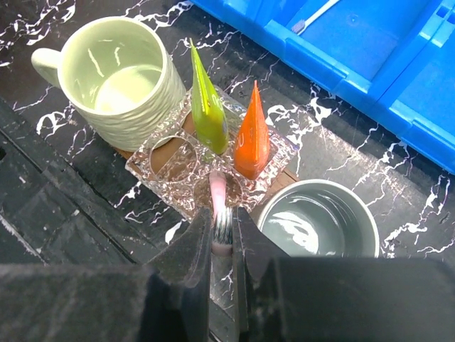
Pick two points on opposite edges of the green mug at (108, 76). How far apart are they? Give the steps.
Actual span ≈ 9.2 cm
Endpoints: (76, 109), (154, 32)
Span in the image = √((154 − 76)² + (109 − 32)²) = 110 px
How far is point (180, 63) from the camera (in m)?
0.379
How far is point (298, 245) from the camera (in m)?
0.323
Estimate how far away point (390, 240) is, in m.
0.330
